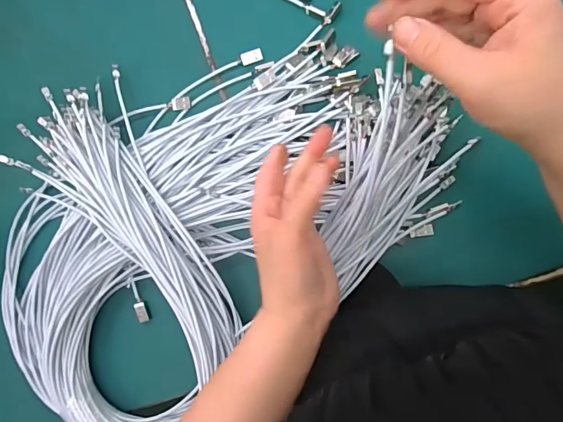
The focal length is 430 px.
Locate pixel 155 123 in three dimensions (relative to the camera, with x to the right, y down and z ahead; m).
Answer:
(-0.135, -0.094, 0.462)

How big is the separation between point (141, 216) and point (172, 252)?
45 millimetres

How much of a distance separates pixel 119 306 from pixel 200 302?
0.12m

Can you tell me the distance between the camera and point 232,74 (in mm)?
455

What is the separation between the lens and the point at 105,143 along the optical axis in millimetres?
416

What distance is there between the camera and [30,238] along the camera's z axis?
0.47 metres

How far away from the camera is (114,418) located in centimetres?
43.0

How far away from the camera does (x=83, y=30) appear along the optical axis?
566mm

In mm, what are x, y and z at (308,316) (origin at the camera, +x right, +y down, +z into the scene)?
(18, 71, 288)

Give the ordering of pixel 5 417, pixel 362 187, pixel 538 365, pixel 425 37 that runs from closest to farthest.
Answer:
pixel 538 365 → pixel 425 37 → pixel 362 187 → pixel 5 417

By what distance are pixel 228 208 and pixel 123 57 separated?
329 millimetres

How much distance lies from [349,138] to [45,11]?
419mm

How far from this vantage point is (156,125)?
18.15 inches

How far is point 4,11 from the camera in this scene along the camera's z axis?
50.5cm

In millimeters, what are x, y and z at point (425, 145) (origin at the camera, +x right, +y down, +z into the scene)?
(135, -61, 410)

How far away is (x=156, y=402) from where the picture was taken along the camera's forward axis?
45.8 centimetres

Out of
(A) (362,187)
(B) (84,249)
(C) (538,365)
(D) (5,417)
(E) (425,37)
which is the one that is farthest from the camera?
(D) (5,417)

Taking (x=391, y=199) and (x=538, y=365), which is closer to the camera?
(x=538, y=365)

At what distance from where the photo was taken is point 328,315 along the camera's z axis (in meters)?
0.30

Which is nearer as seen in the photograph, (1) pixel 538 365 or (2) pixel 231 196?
(1) pixel 538 365

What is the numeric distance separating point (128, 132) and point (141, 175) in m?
0.05

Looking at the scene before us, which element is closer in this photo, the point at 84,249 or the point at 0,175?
the point at 84,249

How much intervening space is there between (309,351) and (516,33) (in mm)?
220
